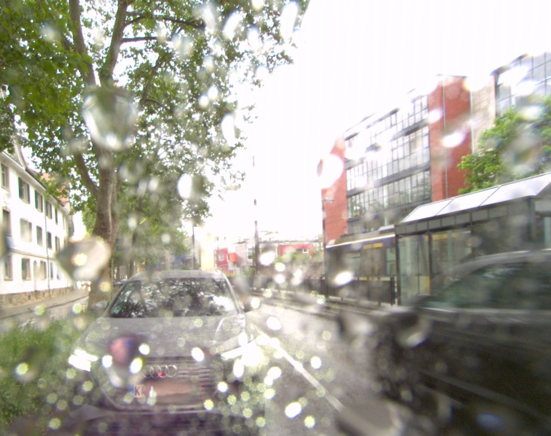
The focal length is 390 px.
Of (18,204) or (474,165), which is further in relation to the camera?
(474,165)

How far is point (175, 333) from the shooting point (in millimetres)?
3559

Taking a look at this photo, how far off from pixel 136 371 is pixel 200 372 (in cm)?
52

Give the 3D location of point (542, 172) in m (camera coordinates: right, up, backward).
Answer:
(15.88, 2.45, -28.00)

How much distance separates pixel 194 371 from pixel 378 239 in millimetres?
16286

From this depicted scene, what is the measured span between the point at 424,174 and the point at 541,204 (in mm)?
34302

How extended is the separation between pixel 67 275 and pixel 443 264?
138 ft

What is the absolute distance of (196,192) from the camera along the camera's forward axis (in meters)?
19.1

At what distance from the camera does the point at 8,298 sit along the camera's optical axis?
2167 cm

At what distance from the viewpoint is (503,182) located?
33372 millimetres

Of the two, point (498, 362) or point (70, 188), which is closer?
point (498, 362)

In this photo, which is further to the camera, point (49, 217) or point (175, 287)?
point (49, 217)

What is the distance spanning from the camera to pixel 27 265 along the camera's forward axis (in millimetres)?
26136

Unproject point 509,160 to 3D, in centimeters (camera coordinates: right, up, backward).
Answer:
(1424, 333, -2858)

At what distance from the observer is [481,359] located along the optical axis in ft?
10.5

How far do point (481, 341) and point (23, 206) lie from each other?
3097 centimetres

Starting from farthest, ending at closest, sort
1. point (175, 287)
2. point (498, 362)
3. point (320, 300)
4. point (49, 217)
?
point (49, 217) > point (320, 300) > point (175, 287) > point (498, 362)

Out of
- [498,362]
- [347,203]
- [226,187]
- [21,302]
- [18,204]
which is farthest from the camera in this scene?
[347,203]

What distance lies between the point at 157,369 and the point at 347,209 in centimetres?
4706

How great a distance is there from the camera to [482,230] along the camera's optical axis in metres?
11.8

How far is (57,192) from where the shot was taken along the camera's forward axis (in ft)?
60.6

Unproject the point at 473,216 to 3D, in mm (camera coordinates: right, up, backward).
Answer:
(4381, -63, -10031)

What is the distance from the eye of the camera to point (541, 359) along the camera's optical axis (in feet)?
9.17
